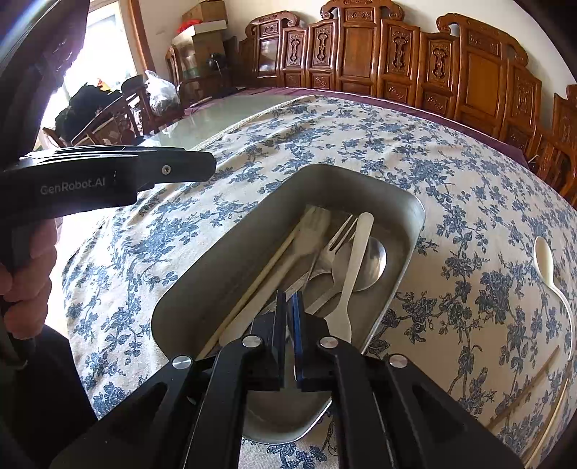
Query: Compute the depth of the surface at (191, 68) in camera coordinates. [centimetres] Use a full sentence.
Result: The depth of the surface at (191, 68) is 125.6 cm.
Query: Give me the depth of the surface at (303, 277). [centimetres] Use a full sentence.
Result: In this image, the depth of the surface at (303, 277) is roughly 18.4 cm.
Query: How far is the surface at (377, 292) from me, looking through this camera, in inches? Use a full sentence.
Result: Measured from the camera, the surface at (377, 292) is 6.7 in away.
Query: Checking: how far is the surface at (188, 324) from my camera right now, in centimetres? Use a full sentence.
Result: The z-distance from the camera to the surface at (188, 324) is 15.0 cm.
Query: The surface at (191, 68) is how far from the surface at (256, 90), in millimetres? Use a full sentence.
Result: The estimated distance from the surface at (191, 68) to the surface at (256, 90) is 648 mm.
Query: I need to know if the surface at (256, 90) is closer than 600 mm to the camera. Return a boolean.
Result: False
